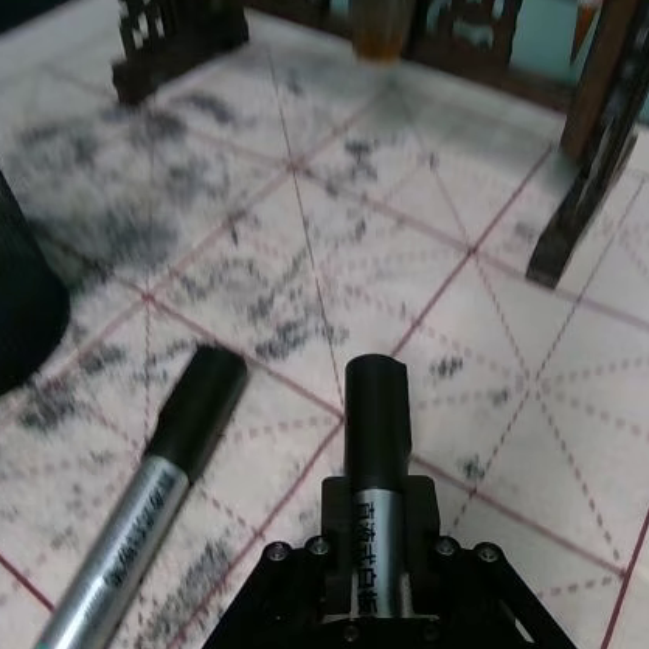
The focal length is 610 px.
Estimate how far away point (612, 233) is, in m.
0.279
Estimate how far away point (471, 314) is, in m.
0.248
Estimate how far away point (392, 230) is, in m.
0.281
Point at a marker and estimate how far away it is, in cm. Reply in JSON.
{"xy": [194, 413], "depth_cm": 20.1}
